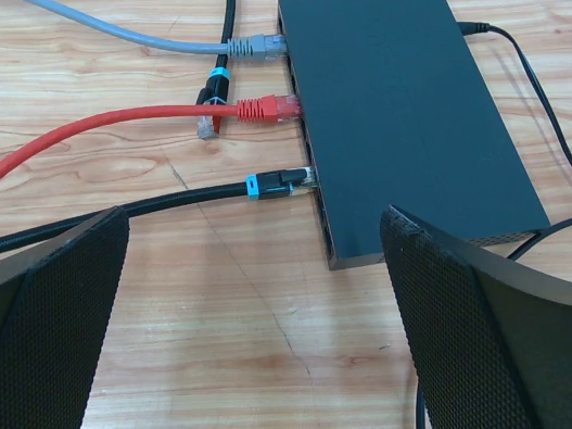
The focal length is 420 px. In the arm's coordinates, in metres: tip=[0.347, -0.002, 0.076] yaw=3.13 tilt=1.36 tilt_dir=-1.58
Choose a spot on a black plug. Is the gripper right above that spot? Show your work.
Black plug: pixel (283, 181)
Spot straight below the gripper: (257, 270)
Gap right in the image ~ 0.013 m
Gap up in the image ~ 0.037 m
Image right, in the arm's axes = (cos(yaw), sin(yaw)) = (cos(3.13), sin(3.13)) = (-1.000, 0.012)
Image up, in the arm's axes = (-sin(yaw), cos(yaw)) = (-0.012, -1.000)
Move = gap right * image right + gap up * image up = 0.013 * (-1.000, 0.012) + 0.037 * (-0.012, -1.000) = (-0.013, -0.037) m
New position = tip + move = (0.347, -0.002) + (-0.013, -0.037) = (0.334, -0.039) m
Length of the move = sqrt((-0.013)**2 + (-0.037)**2) = 0.039 m
Lined up (within 0.02 m)? 0.039 >= 0.02, so no
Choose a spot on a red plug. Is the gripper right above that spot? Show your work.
Red plug: pixel (267, 108)
Spot straight below the gripper: (257, 270)
Gap right in the image ~ 0.006 m
Gap up in the image ~ 0.082 m
Image right, in the arm's axes = (cos(yaw), sin(yaw)) = (cos(3.13), sin(3.13)) = (-1.000, 0.012)
Image up, in the arm's axes = (-sin(yaw), cos(yaw)) = (-0.012, -1.000)
Move = gap right * image right + gap up * image up = 0.006 * (-1.000, 0.012) + 0.082 * (-0.012, -1.000) = (-0.007, -0.082) m
New position = tip + move = (0.347, -0.002) + (-0.007, -0.082) = (0.340, -0.084) m
Length of the move = sqrt((-0.007)**2 + (-0.082)**2) = 0.082 m
Lined up (within 0.02 m)? 0.082 >= 0.02, so no
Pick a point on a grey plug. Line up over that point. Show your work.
Grey plug: pixel (256, 46)
Spot straight below the gripper: (257, 270)
Gap right in the image ~ 0.000 m
Gap up in the image ~ 0.124 m
Image right, in the arm's axes = (cos(yaw), sin(yaw)) = (cos(3.13), sin(3.13)) = (-1.000, 0.012)
Image up, in the arm's axes = (-sin(yaw), cos(yaw)) = (-0.012, -1.000)
Move = gap right * image right + gap up * image up = 0.000 * (-1.000, 0.012) + 0.124 * (-0.012, -1.000) = (-0.001, -0.124) m
New position = tip + move = (0.347, -0.002) + (-0.001, -0.124) = (0.346, -0.126) m
Length of the move = sqrt((-0.001)**2 + (-0.124)**2) = 0.124 m
Lined up before the move (within 0.02 m)? 0.124 >= 0.02, so no
